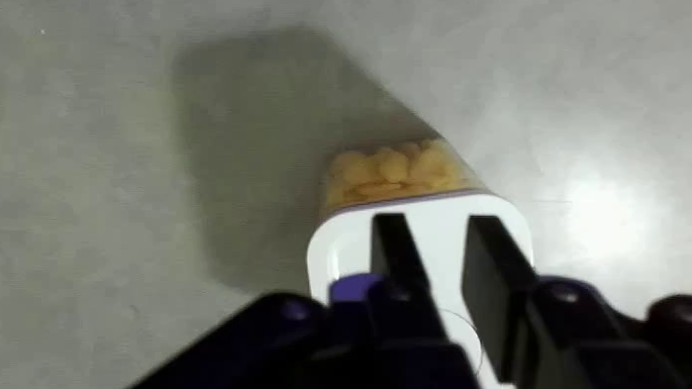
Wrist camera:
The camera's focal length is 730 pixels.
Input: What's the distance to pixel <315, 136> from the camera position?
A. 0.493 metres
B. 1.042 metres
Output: A
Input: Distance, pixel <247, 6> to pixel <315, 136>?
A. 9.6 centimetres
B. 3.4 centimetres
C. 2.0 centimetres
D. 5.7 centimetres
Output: A
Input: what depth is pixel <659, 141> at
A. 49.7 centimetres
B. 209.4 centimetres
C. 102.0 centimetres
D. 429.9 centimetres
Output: A
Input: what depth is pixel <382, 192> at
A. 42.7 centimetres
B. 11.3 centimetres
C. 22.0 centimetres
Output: A
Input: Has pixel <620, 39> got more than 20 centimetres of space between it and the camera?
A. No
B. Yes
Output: B
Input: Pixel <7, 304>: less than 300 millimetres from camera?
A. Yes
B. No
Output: B
